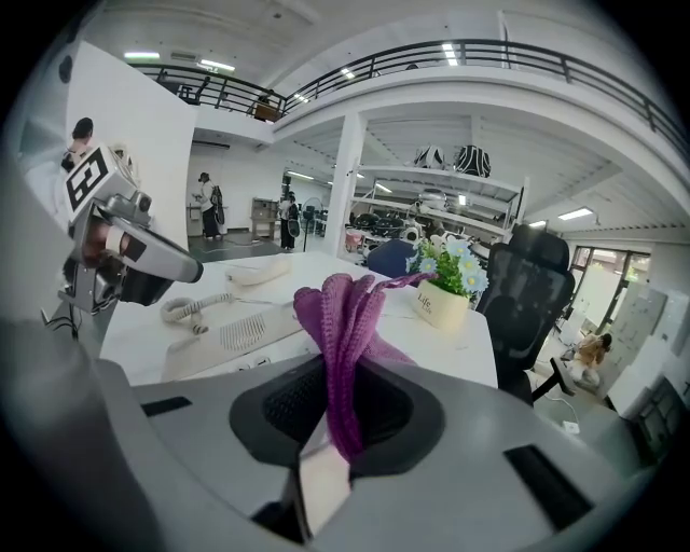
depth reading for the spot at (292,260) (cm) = 57
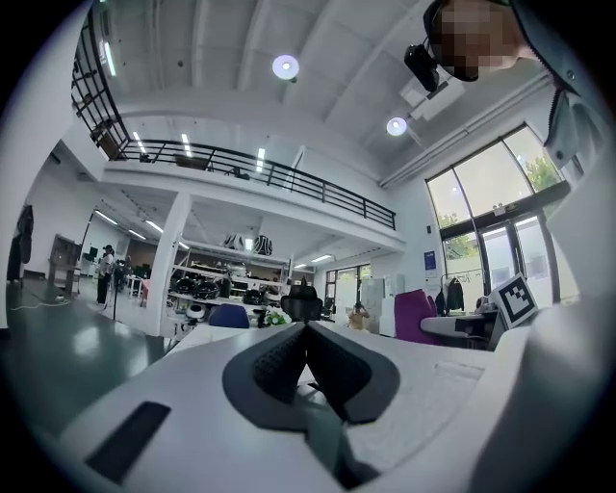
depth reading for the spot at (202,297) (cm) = 182
